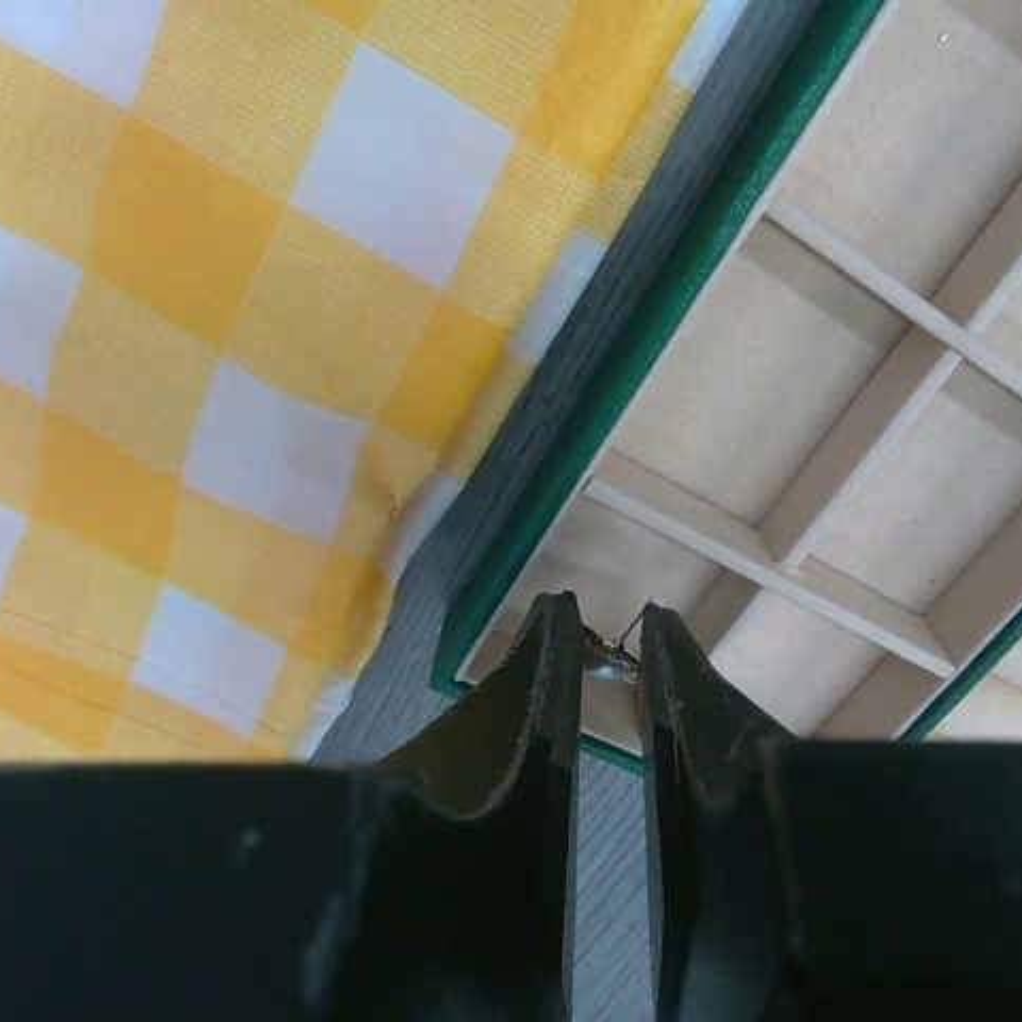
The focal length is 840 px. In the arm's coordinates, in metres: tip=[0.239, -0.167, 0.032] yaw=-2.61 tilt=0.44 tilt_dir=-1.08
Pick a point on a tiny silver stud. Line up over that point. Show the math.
Tiny silver stud: pixel (612, 658)
Going straight down, the gripper lands at: (610, 573)
Error right in the picture ≈ 0.000 m
Error up in the picture ≈ -0.017 m
Picture right, in the arm's axes = (cos(yaw), sin(yaw)) = (cos(-2.61), sin(-2.61)) = (-0.862, -0.507)
Picture up, in the arm's axes = (-sin(yaw), cos(yaw)) = (0.507, -0.862)
Move = error right × picture right + error up × picture up = 0.000 × (-0.862, -0.507) + (-0.017) × (0.507, -0.862) = (-0.009, 0.015) m
New position = tip + move = (0.239, -0.167) + (-0.009, 0.015) = (0.230, -0.152) m
Distance to move = √((-0.009)² + 0.015²) = 0.017 m
Lined up before moving (within 0.02 m)? 0.017 < 0.02, so yes
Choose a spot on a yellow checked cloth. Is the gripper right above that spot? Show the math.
Yellow checked cloth: pixel (205, 320)
Going straight down, the gripper lands at: (610, 573)
Error right in the picture ≈ -0.063 m
Error up in the picture ≈ 0.052 m
Picture right, in the arm's axes = (cos(yaw), sin(yaw)) = (cos(-2.61), sin(-2.61)) = (-0.862, -0.507)
Picture up, in the arm's axes = (-sin(yaw), cos(yaw)) = (0.507, -0.862)
Move = error right × picture right + error up × picture up = -0.063 × (-0.862, -0.507) + 0.052 × (0.507, -0.862) = (0.081, -0.013) m
New position = tip + move = (0.239, -0.167) + (0.081, -0.013) = (0.320, -0.180) m
Distance to move = √(0.081² + (-0.013)²) = 0.082 m
Lined up (within 0.02 m)? 0.082 ≥ 0.02, so no
